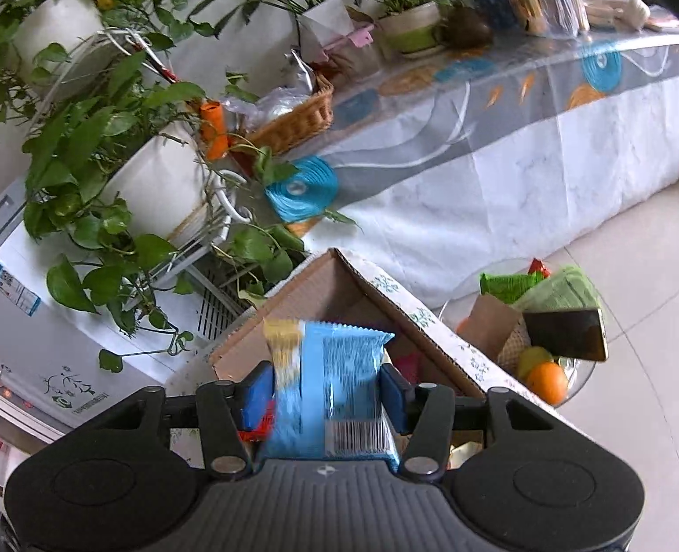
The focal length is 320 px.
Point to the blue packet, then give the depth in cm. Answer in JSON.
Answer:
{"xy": [335, 389], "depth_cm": 12.0}

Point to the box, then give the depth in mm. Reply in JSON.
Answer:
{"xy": [404, 313], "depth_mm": 266}

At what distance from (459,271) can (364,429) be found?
52.0 cm

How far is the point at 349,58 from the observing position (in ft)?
1.745

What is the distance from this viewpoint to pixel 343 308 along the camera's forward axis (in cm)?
37.6

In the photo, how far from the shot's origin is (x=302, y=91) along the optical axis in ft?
1.592

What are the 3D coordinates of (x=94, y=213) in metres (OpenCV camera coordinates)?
(-0.299, -0.083, 0.315)

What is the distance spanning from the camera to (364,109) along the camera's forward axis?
1.500ft

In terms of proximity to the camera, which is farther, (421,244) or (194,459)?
(421,244)

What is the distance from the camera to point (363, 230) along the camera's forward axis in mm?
509

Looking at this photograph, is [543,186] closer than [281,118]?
No

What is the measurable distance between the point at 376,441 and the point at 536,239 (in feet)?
1.956

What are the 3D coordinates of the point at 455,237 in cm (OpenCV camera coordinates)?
(20.0, -6.7, 53.5)

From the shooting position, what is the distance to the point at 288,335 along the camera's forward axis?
0.434 feet

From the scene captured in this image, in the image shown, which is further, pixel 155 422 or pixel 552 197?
pixel 552 197

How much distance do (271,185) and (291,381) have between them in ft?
1.203

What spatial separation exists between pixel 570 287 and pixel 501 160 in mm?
217

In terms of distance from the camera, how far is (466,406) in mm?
84

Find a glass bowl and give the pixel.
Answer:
(581, 380)

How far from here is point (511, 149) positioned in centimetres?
43.1
